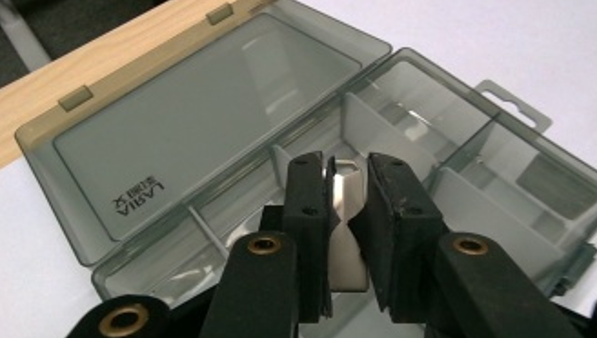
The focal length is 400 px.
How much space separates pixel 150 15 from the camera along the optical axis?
1.137ft

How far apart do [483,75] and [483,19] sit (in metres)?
0.06

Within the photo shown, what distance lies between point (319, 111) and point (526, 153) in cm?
10.7

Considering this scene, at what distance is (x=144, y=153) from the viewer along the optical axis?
237mm

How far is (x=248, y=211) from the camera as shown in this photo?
0.22m

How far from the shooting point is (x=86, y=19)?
1.30 meters

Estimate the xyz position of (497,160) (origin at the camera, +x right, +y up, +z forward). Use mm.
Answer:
(109, 4, 210)

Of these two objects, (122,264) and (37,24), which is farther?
(37,24)

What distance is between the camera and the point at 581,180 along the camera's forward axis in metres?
0.17

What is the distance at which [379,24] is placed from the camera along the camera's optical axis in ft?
0.96

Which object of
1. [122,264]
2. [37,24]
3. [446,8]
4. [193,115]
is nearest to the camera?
[122,264]

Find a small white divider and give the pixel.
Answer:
[346, 208]

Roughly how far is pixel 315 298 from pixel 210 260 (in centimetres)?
13.3

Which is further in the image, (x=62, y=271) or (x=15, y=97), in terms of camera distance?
(x=15, y=97)

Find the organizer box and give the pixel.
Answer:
(517, 215)

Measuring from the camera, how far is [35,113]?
0.29m

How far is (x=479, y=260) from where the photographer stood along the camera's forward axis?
0.07 meters

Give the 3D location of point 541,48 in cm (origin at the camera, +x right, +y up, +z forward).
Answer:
(17.0, 8.5, 27.0)

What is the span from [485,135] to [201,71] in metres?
0.18
